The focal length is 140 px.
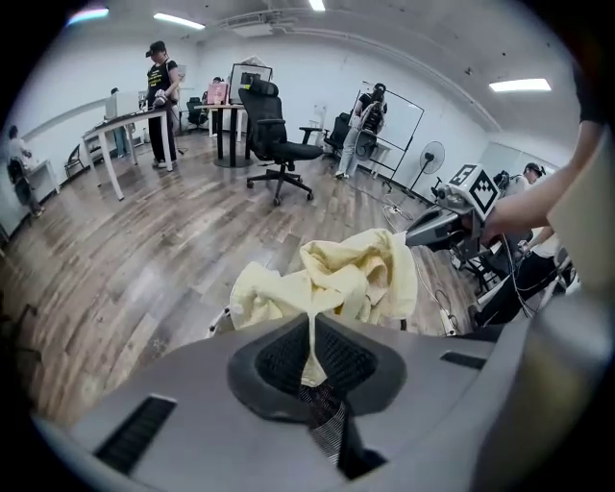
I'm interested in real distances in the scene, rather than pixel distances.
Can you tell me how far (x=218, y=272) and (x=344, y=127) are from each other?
11.490 feet

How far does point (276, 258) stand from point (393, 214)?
5.619 feet

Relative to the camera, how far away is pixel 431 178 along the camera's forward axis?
111.81 inches

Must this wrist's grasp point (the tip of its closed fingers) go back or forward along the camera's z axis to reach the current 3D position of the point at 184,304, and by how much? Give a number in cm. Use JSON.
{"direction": "forward", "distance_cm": 39.9}

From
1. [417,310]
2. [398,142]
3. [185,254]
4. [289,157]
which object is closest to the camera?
[185,254]

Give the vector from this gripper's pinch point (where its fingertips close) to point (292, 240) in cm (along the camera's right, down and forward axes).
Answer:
(-10.4, -8.5, 84.3)

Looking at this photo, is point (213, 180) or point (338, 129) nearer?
point (213, 180)

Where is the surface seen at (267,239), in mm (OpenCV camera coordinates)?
(-251, -37, 903)

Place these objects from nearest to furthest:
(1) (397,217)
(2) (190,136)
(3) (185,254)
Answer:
1. (3) (185,254)
2. (1) (397,217)
3. (2) (190,136)

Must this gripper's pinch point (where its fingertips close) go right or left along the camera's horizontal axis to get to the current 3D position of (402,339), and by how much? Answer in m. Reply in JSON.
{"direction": "right", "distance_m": 0.043}

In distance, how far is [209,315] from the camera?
1.702 feet

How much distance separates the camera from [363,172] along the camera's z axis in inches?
118.82

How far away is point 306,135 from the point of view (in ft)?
4.082

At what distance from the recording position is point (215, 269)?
672 mm

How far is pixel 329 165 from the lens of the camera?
2572mm

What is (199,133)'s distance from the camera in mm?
2996

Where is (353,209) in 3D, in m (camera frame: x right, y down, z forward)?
(0.499, -0.385, 1.503)

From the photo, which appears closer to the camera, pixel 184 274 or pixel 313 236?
pixel 184 274

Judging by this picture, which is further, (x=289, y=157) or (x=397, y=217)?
(x=397, y=217)

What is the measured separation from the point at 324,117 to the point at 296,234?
3.256 m

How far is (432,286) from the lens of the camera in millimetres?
1002

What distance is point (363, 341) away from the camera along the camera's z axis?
0.219 feet

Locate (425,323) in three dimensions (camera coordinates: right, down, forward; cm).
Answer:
(78.9, 52.2, 73.8)

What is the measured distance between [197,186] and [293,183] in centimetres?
93.9

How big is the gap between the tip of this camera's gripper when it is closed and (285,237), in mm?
866

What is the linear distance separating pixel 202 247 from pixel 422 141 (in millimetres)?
4386

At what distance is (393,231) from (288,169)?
125.3cm
